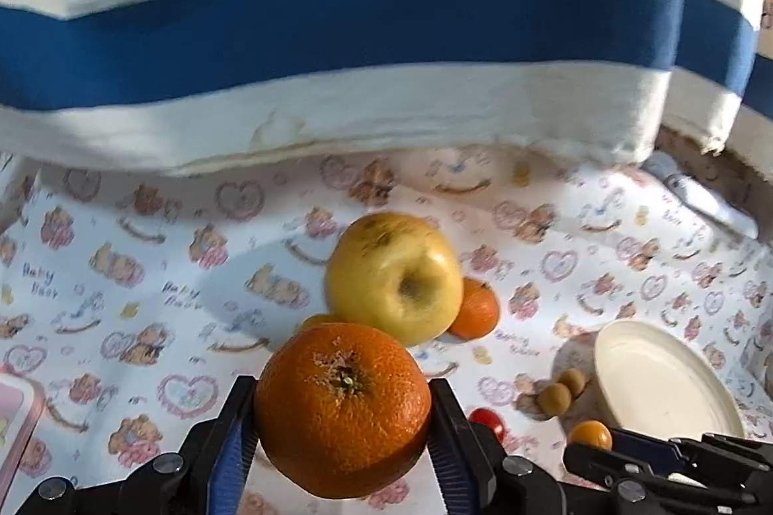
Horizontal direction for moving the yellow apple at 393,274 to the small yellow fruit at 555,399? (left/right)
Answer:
right
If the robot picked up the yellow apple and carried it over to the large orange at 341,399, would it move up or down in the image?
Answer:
down
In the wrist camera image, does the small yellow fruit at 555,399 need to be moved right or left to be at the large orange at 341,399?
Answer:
left
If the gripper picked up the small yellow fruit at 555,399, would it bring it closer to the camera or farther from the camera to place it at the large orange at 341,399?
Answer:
closer
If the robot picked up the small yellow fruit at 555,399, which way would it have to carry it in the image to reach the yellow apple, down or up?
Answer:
up
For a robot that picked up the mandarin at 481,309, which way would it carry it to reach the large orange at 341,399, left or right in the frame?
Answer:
left
